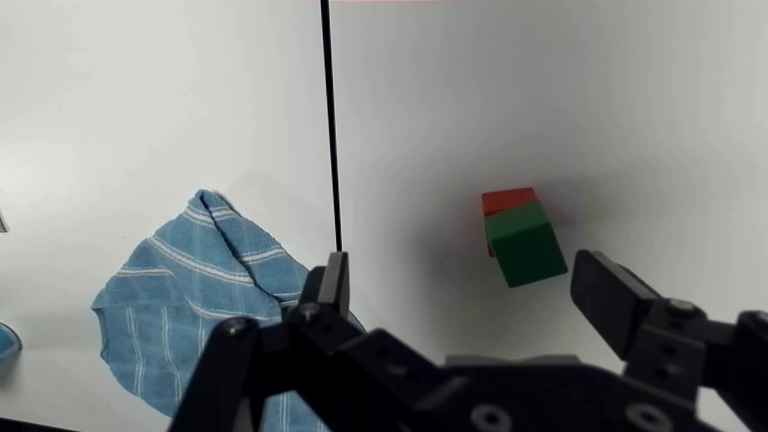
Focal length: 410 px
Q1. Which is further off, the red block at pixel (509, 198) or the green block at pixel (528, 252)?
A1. The red block is farther.

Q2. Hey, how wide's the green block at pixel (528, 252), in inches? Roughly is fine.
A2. That'd be about 2 inches.

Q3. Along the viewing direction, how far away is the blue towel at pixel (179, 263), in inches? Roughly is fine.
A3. 18 inches, roughly.

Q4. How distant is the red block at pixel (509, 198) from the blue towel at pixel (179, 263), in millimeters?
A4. My estimate is 366 millimeters.

